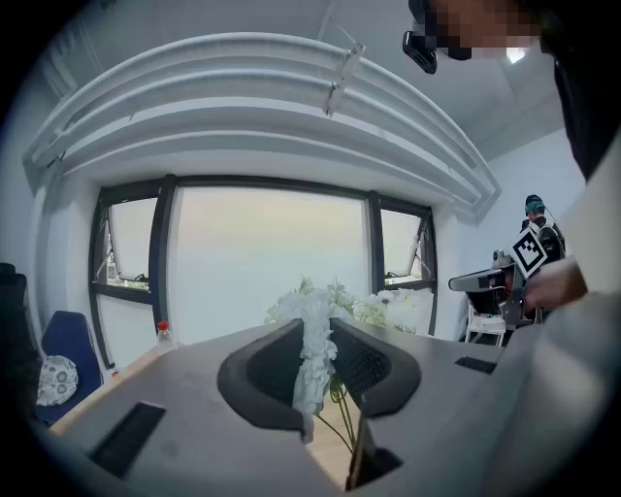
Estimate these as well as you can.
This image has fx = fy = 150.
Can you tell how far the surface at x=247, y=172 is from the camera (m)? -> 0.885 m.
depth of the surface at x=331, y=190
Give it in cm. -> 111.3 cm.
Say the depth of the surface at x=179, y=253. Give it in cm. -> 82.3 cm.
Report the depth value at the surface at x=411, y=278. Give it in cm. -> 157.5 cm.
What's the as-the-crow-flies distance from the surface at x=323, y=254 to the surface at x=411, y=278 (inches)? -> 49.7 in.
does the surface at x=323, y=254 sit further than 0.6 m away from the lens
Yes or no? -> Yes.
